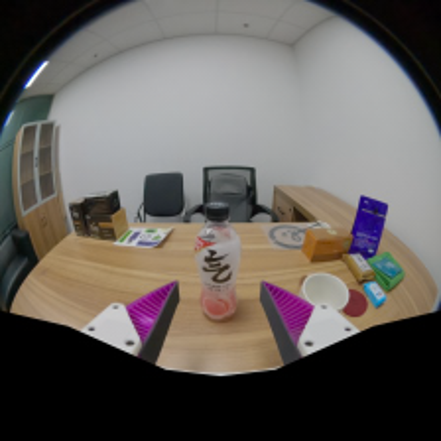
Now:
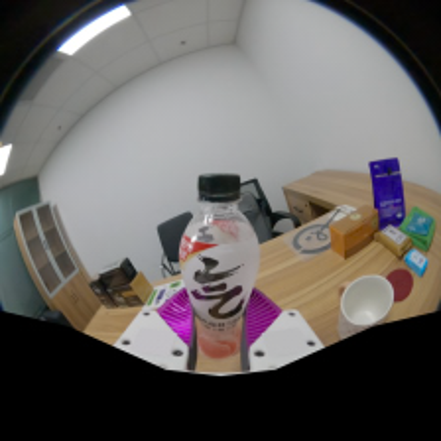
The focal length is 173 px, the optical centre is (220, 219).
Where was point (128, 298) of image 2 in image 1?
[103, 229]
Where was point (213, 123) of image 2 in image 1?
[237, 103]
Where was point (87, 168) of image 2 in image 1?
[103, 99]
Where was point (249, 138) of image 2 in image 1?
[263, 131]
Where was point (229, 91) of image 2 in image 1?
[265, 83]
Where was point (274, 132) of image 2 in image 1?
[288, 136]
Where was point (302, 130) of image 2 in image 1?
[314, 146]
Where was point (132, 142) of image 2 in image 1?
[156, 91]
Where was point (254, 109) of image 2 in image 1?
[280, 108]
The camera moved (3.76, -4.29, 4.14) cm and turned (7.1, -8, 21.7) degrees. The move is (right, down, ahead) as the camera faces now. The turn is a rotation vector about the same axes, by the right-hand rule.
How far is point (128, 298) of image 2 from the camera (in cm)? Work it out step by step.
Same point in image 1: (103, 229)
Lens distortion: too large to triangulate
Depth ≈ 50.4 cm
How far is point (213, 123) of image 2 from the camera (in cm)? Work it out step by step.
Same point in image 1: (237, 103)
Lens distortion: too large to triangulate
Depth ≈ 147.4 cm
